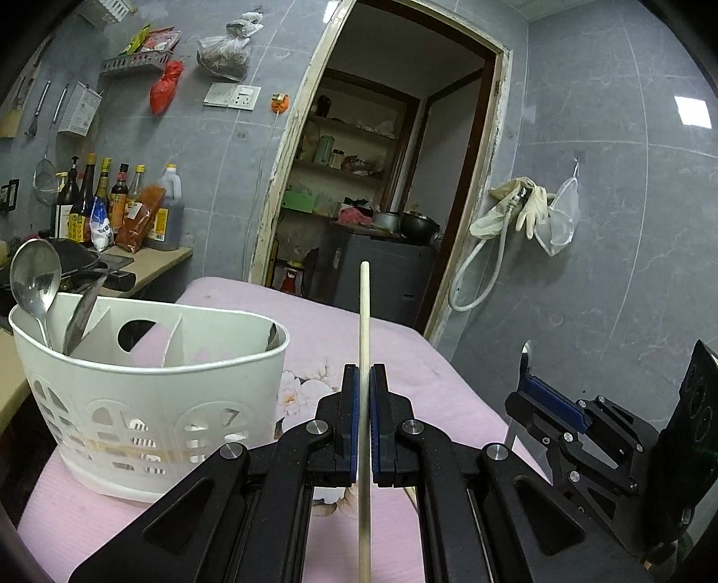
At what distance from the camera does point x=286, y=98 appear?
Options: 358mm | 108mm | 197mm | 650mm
650mm
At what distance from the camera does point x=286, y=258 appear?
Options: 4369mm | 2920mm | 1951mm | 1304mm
1951mm
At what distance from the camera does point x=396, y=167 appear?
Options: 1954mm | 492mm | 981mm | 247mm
1954mm
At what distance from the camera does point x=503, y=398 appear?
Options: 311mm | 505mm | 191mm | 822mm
822mm
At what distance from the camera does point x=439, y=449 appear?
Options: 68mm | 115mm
68mm
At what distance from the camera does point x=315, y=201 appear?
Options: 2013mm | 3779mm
2013mm
